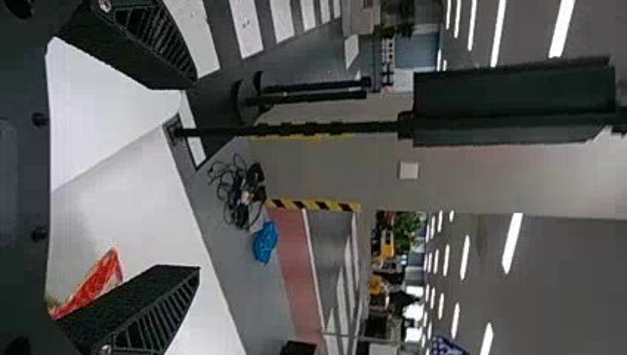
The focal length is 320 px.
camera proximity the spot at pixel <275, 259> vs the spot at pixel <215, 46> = The spot at pixel <215, 46>
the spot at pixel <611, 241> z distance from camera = 2.6 m
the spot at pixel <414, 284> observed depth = 15.3 m
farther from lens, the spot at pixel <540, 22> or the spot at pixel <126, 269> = The spot at pixel <540, 22>
